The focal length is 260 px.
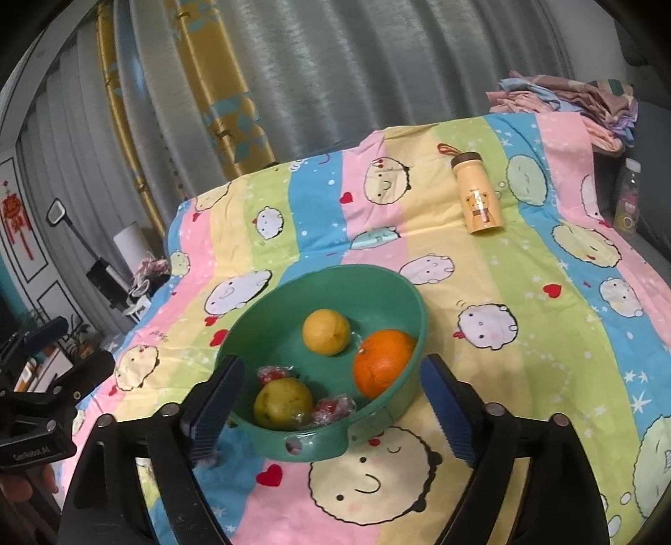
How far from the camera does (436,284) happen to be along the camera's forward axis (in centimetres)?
32.7

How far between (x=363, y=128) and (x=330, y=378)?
0.846m

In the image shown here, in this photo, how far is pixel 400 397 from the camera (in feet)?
0.564

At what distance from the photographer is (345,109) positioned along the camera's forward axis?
0.761 m

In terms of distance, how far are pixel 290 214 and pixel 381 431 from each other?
47.7 centimetres

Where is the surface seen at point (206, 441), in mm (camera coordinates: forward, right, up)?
(67, -43, -52)

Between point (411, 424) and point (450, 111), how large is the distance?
0.971 m

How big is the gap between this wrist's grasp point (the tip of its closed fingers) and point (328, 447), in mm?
63

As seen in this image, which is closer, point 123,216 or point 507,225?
point 507,225

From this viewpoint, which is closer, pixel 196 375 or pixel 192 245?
pixel 196 375

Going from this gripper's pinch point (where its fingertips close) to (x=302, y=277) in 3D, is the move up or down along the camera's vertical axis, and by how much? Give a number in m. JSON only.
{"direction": "up", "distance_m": 0.047}

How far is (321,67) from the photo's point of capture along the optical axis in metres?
0.677

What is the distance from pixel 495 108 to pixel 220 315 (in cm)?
81.1

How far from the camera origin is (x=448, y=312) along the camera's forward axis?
0.280m

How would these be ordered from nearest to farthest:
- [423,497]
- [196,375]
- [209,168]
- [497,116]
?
[423,497]
[196,375]
[497,116]
[209,168]

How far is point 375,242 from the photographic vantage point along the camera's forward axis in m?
0.518

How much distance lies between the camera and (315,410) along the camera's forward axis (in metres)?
0.210

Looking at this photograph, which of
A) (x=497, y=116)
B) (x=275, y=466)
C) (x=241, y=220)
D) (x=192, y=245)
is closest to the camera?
(x=275, y=466)

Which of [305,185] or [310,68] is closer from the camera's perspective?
[305,185]

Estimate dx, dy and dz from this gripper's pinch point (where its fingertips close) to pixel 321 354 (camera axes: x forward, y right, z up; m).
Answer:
(0.154, -0.015, -0.040)

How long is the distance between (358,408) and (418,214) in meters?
0.382

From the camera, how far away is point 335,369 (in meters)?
0.277

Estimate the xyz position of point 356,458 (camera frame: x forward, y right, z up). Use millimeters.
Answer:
(181, 19, -144)

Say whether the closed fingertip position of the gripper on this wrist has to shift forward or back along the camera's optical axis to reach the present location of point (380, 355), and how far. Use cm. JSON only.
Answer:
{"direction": "forward", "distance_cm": 7.3}

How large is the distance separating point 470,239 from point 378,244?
0.611ft

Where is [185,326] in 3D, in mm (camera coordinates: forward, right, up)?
(470, -307, -83)

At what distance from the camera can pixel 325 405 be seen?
210mm
